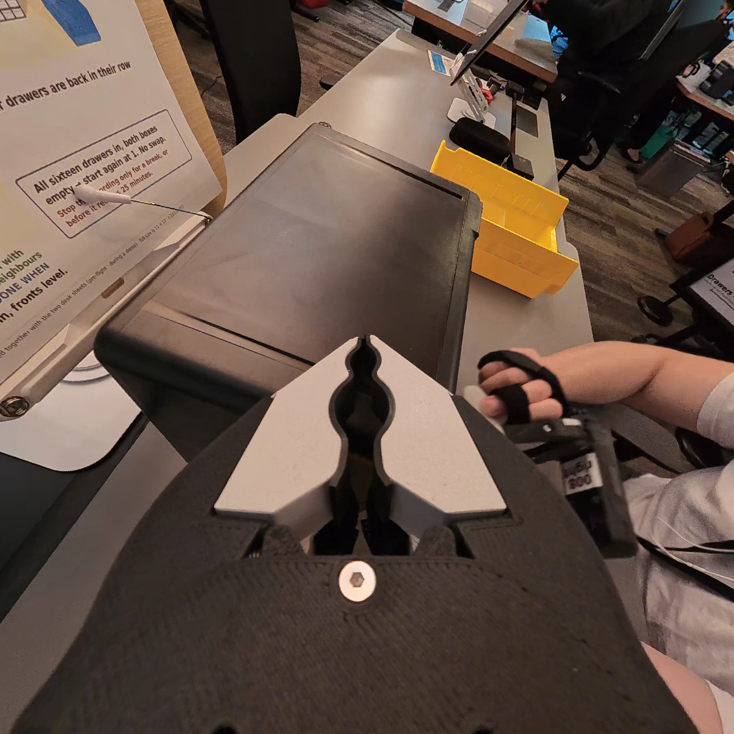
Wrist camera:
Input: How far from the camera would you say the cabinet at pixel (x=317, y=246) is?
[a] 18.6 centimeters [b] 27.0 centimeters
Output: [a]
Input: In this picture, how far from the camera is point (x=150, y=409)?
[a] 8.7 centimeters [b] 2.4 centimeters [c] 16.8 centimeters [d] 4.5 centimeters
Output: [c]
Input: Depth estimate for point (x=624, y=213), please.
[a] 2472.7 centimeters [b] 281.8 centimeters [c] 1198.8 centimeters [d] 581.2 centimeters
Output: [b]
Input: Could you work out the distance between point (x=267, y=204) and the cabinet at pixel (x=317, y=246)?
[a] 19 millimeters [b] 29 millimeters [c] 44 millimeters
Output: [c]
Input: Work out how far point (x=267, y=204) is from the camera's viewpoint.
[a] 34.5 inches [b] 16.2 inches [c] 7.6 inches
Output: [c]
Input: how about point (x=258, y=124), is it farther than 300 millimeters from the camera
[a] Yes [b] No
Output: [a]
